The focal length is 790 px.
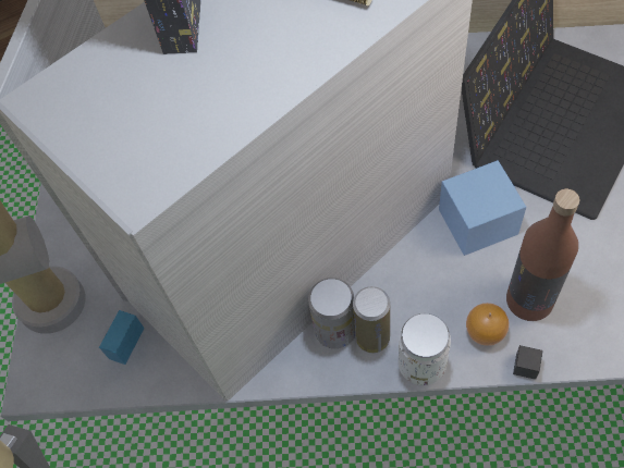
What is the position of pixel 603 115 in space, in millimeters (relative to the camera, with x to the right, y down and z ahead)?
(521, -211, 1389)

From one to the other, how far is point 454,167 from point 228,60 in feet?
2.032

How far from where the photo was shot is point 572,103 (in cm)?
140.7

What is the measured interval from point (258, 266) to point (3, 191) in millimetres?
1818

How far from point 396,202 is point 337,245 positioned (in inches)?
5.10

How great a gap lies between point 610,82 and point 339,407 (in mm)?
1127

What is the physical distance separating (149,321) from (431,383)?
1.459 feet

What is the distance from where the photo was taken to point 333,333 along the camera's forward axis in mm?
1171

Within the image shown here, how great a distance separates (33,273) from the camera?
117.8 centimetres

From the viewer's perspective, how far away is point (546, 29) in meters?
1.436

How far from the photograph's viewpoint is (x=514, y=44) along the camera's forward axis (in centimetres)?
132.5

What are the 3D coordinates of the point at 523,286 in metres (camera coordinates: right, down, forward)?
(0.309, 0.077, 1.145)

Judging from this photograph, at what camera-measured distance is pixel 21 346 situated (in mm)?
1277

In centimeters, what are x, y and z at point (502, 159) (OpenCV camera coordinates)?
(33.1, -13.0, 136.1)

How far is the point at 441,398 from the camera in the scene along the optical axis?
211.3cm

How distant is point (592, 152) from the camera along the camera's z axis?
1.352 meters

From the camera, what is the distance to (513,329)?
121.9 centimetres
